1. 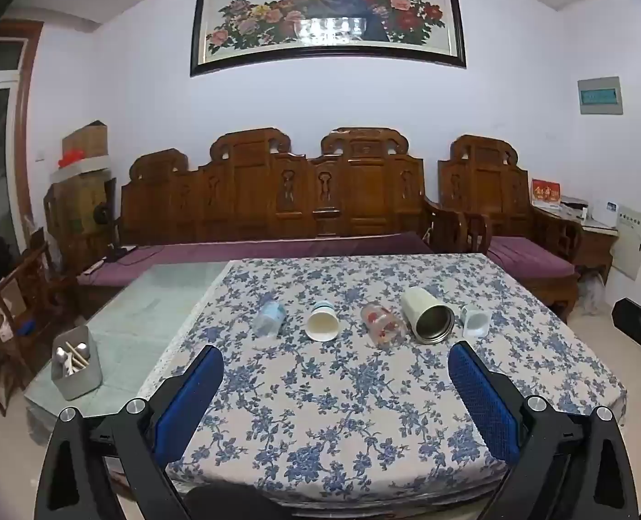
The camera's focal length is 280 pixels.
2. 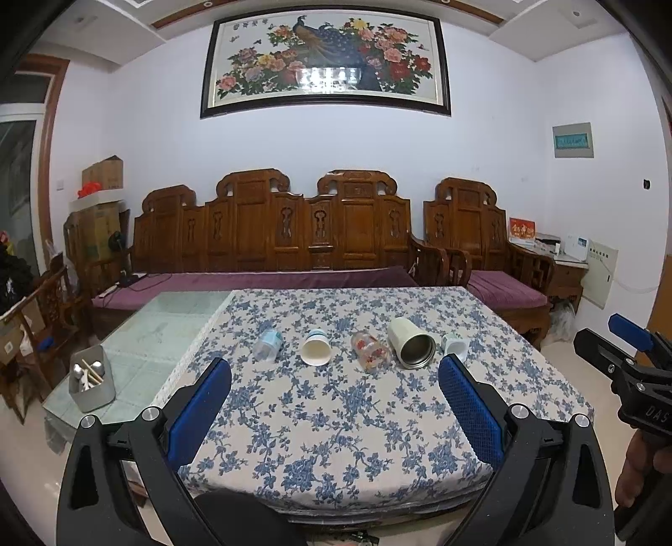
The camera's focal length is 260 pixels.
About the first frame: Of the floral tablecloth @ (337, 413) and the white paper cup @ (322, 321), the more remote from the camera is the white paper cup.
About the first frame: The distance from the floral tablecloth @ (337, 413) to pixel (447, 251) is 39.3 in.
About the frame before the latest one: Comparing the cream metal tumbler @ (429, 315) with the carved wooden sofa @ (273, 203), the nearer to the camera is the cream metal tumbler.
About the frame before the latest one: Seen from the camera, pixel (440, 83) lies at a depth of 55.3 in.
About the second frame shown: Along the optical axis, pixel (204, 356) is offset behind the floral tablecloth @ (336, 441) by 8.2 in.
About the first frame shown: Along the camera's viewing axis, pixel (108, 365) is 18.8 in out.
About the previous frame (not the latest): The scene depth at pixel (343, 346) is 21.7 in.
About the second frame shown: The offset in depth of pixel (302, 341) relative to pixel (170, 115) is -27.4 in.
